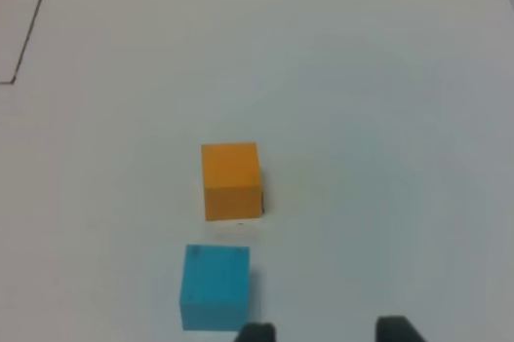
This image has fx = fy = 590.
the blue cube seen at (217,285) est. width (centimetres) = 4.0
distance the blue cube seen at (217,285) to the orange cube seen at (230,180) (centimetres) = 8.1
